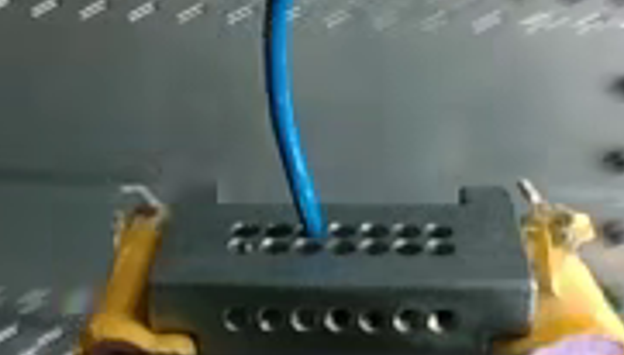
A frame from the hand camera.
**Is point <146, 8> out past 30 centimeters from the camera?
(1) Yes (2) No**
1

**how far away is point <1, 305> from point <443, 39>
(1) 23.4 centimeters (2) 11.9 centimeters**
1

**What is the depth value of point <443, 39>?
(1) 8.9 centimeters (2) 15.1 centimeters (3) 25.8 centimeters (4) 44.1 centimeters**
4

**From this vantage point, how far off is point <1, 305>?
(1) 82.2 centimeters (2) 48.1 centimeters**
2

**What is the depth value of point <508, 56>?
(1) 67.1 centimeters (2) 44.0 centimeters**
2

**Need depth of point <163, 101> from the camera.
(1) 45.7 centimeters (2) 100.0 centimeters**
1

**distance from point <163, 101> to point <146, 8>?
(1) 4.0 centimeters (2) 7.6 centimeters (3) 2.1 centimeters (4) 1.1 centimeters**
1

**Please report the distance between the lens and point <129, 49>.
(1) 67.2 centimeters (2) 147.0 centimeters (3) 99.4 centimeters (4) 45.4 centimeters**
4

